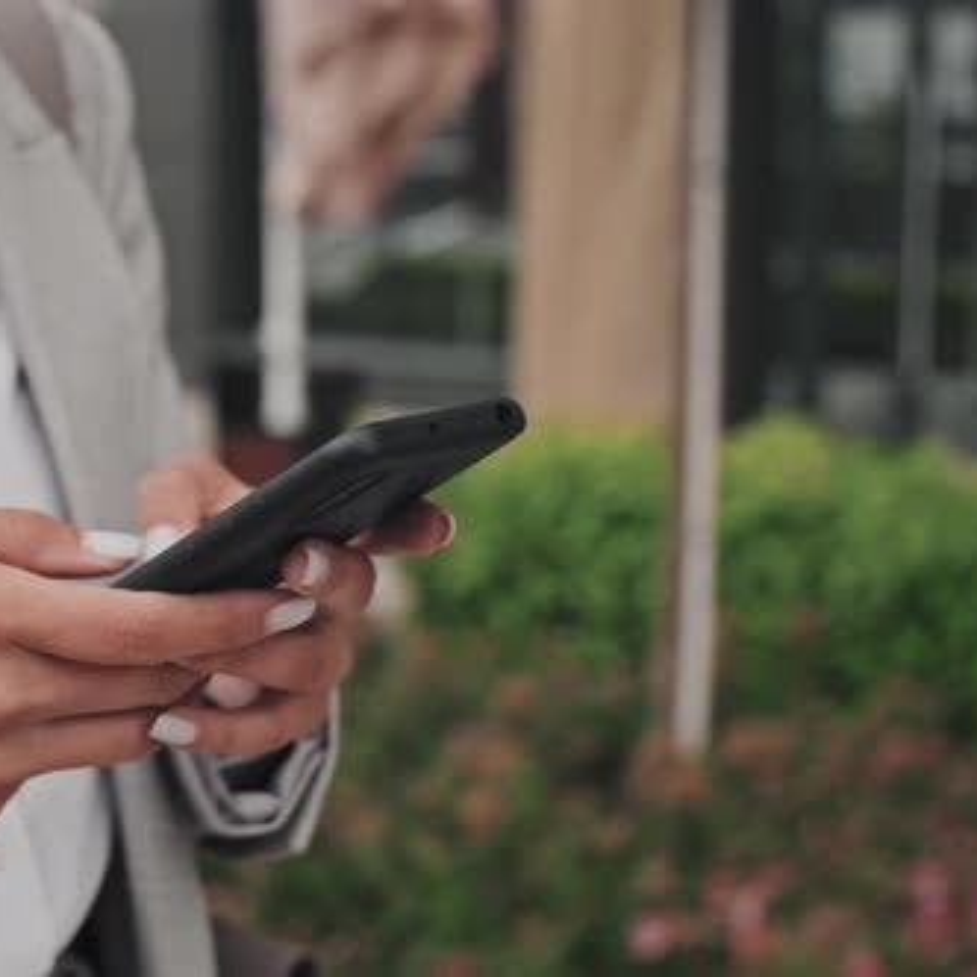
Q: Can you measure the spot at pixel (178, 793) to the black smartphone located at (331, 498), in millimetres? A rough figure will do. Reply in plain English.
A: The estimated distance from the black smartphone located at (331, 498) to the spot at pixel (178, 793) is 270 mm.
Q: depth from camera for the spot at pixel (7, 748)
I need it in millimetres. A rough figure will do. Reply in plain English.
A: Measured from the camera, the spot at pixel (7, 748) is 1101 mm away.
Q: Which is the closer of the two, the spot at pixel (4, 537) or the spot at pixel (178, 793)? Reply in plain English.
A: From the camera's viewpoint, the closer of the spot at pixel (4, 537) and the spot at pixel (178, 793) is the spot at pixel (4, 537).
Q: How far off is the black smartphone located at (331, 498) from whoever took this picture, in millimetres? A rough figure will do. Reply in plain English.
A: The black smartphone located at (331, 498) sits 1102 mm from the camera.
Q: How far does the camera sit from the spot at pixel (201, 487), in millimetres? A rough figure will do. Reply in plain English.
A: The depth of the spot at pixel (201, 487) is 1292 mm.
